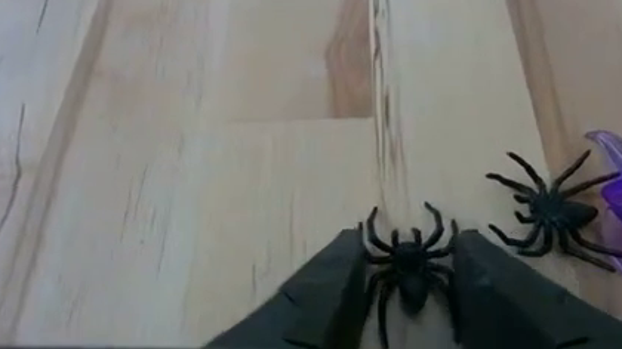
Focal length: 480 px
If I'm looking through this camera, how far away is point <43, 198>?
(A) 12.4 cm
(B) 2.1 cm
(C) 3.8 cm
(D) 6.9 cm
A
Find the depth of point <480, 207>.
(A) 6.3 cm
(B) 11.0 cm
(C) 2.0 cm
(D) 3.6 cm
B
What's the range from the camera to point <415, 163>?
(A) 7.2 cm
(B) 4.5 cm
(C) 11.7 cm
C
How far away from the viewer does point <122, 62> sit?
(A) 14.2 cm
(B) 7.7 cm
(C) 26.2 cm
A
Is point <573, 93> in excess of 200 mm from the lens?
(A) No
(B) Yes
A
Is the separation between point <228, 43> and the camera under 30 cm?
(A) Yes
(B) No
A
